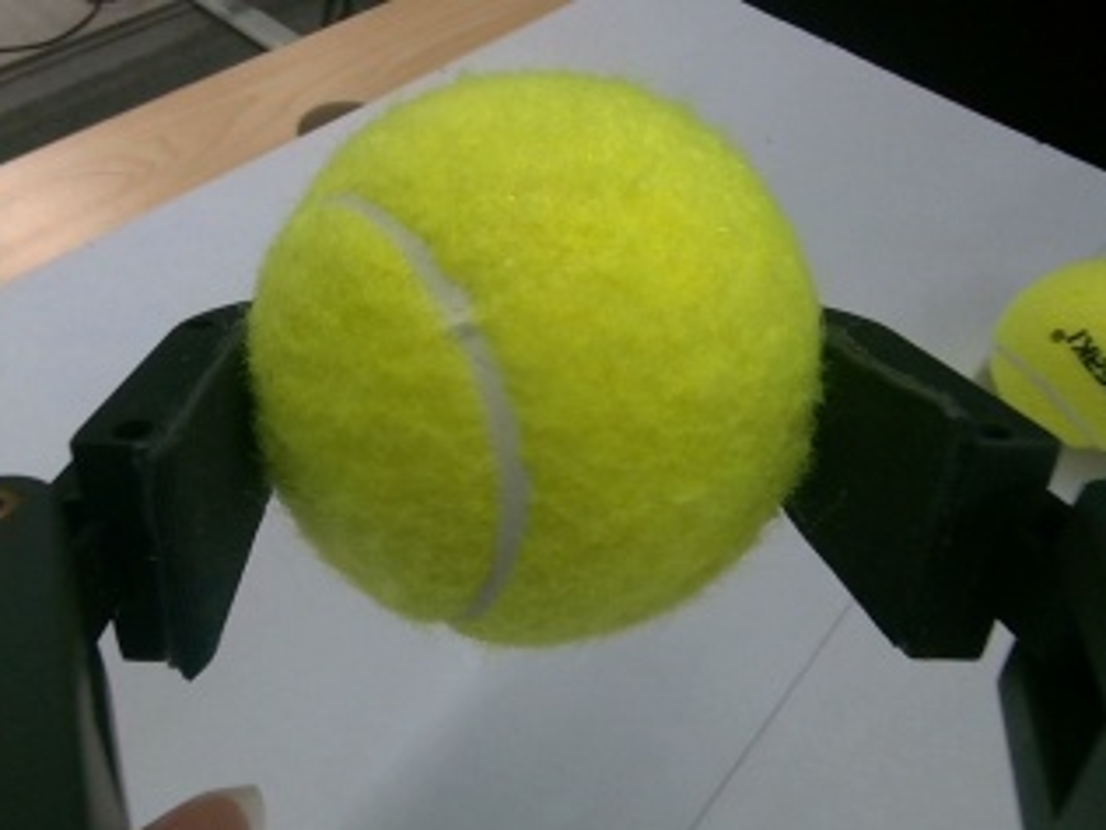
Work out how far the tennis ball located at (x=537, y=323) is from the camera's viewpoint. Tell me briefly.
That's 7.6 cm.
The tennis ball located at (x=537, y=323) width? Tell me briefly.
Approximately 6.8 cm.
